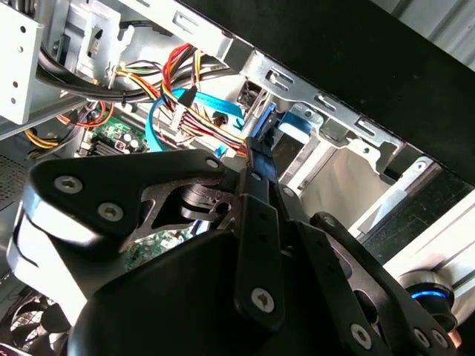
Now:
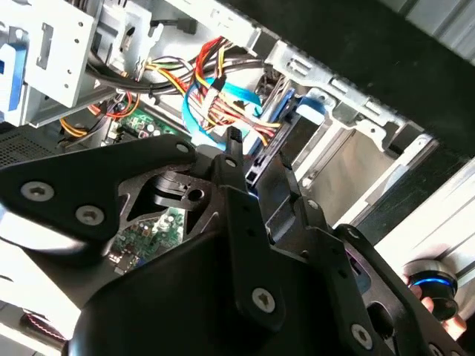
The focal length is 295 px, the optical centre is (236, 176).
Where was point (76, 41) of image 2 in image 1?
[21, 49]
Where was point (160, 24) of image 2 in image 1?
[130, 26]
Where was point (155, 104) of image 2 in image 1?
[132, 111]
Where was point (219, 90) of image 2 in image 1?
[189, 104]
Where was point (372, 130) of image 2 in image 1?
[366, 150]
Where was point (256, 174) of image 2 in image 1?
hidden
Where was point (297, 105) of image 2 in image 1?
[280, 121]
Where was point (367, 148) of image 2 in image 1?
[360, 161]
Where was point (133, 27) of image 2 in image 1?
[101, 30]
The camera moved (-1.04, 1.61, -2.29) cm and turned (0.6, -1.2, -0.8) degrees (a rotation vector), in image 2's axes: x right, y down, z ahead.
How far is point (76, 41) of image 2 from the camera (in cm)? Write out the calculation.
Match in image 1: (21, 49)
Lens distortion: small
Without the rotation = (21, 49) rotated by (-0.6, 1.2, 0.8) degrees = (33, 52)
Shift in x = 33 - 76 = -43 px
Pixels from centre = 33 - 236 = -203 px
Depth = (focal length * move right - pixels from centre * move ahead) / shift = (295 * (-1.04) - (-203) * (-2.29)) / (-43) = (-306.8 - 464.87) / (-43) = -771.67 / (-43) = 17.9 cm
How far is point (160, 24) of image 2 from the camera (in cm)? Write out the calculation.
Match in image 1: (130, 26)
Lens distortion: small
Without the rotation = (130, 26) rotated by (-0.6, 1.2, 0.8) degrees = (140, 30)
Shift in x = 140 - 160 = -20 px
Pixels from centre = 140 - 236 = -96 px
Depth = (focal length * move right - pixels from centre * move ahead) / shift = (295 * (-1.04) - (-96) * (-2.29)) / (-20) = (-306.8 - 219.84) / (-20) = -526.64 / (-20) = 26.3 cm
